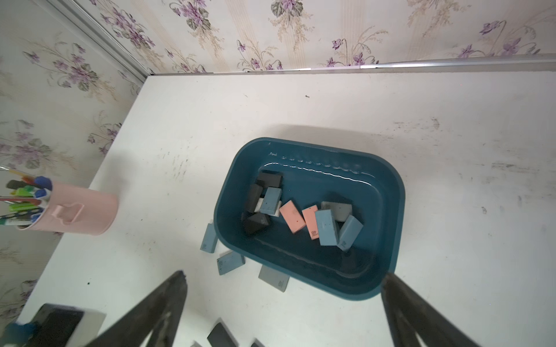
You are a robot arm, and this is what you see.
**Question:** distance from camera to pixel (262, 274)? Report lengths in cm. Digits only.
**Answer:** 29.9

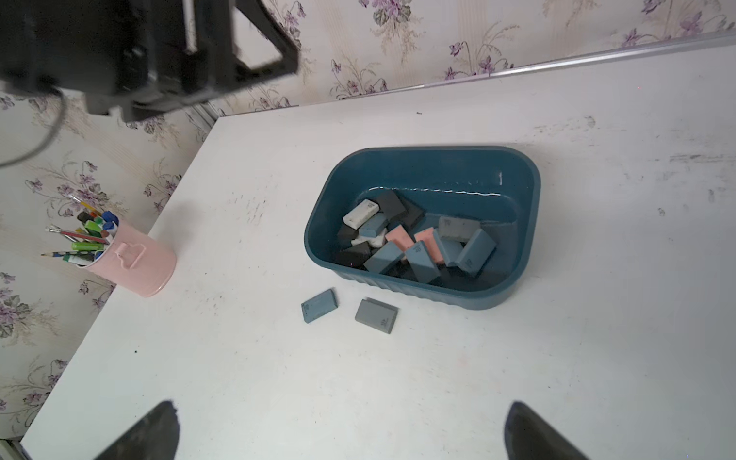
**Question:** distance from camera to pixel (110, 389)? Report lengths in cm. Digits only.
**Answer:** 47.2

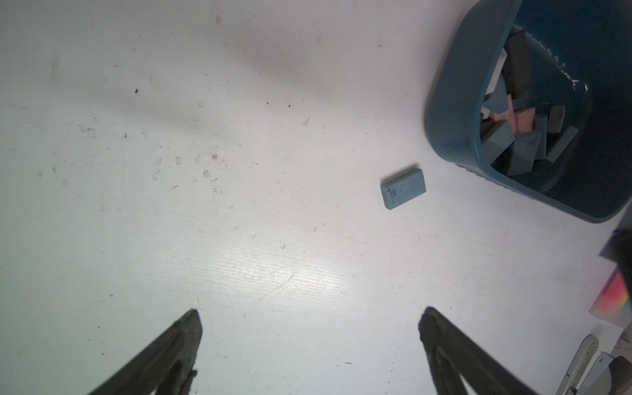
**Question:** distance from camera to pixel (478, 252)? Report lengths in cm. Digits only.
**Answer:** 28.6

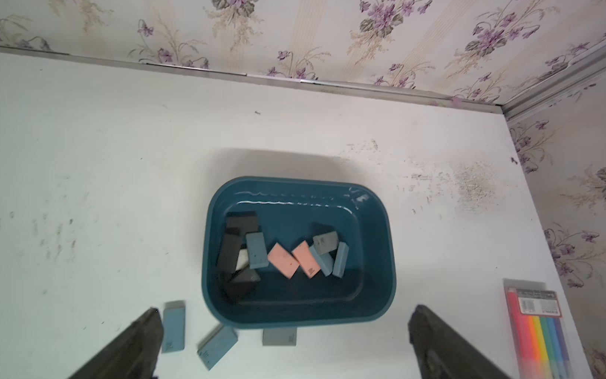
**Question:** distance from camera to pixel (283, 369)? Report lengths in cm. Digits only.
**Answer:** 33.4

